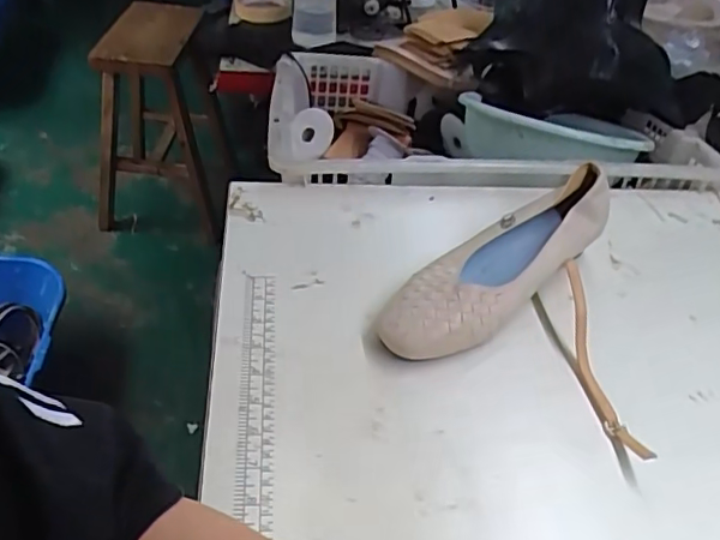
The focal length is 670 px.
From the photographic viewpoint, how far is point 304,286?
0.554 meters

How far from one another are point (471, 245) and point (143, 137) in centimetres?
139.3

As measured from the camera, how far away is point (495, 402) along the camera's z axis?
0.485 meters

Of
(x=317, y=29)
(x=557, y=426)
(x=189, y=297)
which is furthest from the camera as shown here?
(x=189, y=297)

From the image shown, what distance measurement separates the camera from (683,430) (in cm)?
49.8

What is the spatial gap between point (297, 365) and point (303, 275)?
0.093 meters

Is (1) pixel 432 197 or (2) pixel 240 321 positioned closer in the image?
(2) pixel 240 321

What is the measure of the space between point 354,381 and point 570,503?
165 millimetres

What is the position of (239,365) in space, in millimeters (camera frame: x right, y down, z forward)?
(-90, 71, 494)

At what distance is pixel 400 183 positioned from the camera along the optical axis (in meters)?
0.655

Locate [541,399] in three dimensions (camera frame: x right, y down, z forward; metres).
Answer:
(0.131, 0.093, 0.492)

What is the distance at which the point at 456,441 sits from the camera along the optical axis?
466 millimetres

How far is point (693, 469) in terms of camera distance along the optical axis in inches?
18.70

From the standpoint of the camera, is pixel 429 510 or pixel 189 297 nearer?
pixel 429 510

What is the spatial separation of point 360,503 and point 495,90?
0.554 m

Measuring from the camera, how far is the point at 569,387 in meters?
0.502

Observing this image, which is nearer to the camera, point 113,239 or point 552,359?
point 552,359

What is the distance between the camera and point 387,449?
460 mm

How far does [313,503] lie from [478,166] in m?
0.367

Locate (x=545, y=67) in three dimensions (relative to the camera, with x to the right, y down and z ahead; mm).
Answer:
(213, -233, 786)

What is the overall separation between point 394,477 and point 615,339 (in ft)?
0.698

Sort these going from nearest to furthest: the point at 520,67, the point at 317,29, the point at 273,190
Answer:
the point at 273,190 → the point at 520,67 → the point at 317,29

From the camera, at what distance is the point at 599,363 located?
51.6 centimetres
